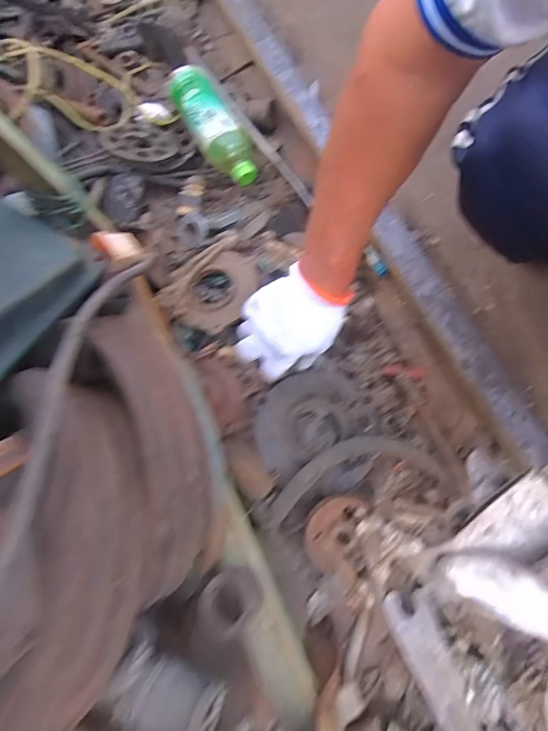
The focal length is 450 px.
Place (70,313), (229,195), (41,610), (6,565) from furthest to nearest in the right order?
(229,195) > (70,313) > (41,610) > (6,565)

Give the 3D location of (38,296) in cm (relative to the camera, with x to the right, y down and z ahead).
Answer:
(-17.5, -5.3, 33.0)

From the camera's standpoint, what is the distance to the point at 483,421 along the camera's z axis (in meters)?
0.531

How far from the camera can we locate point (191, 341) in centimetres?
59.9

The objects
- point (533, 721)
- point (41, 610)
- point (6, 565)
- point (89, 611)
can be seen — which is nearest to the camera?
point (6, 565)

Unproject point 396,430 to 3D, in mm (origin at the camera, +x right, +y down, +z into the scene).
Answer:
(144, 73, 547)

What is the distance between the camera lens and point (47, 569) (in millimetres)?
254

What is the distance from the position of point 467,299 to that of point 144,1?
0.794m

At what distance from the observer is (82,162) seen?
61.8 cm

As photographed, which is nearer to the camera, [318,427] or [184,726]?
[184,726]

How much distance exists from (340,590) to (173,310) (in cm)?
37.5

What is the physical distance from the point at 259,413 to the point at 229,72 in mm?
589

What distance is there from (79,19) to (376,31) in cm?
76.5

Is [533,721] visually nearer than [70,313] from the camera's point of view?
No

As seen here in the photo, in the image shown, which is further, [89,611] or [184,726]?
[184,726]

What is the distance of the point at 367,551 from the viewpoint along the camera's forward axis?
52.1cm

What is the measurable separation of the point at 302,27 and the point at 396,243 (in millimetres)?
528

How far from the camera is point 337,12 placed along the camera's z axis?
76.1 cm

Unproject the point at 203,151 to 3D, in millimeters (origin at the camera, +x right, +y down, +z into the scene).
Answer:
(-108, -330, 656)

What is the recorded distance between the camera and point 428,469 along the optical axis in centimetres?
54.0

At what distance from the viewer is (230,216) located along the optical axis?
24.53 inches

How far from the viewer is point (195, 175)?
66.2 centimetres

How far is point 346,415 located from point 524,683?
0.994 ft
